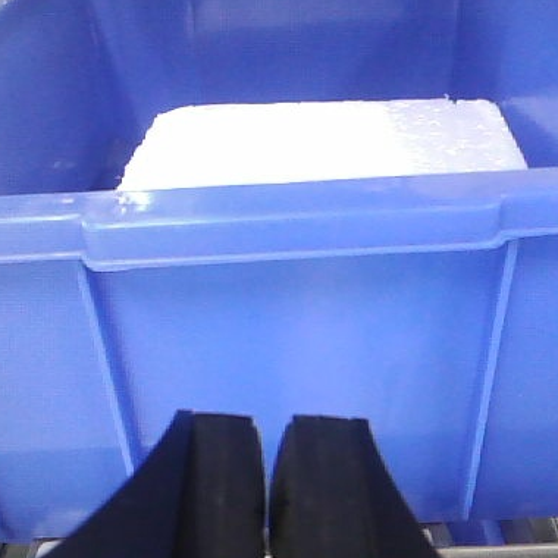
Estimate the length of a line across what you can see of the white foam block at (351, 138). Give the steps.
True size ~ 25.1 cm
Endpoints: (136, 149), (509, 130)
Size in the image = sqrt((509 - 136)**2 + (149 - 130)**2) = 373 px
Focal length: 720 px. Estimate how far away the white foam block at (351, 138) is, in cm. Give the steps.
Depth = focal length * true size / size in the image = 720 * 25.1 / 373 = 48.5 cm
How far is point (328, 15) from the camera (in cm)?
61.7
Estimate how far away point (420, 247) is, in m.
0.219
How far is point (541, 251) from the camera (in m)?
0.237
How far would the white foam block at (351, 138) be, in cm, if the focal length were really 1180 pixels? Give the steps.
Depth = focal length * true size / size in the image = 1180 * 25.1 / 373 = 79.4 cm
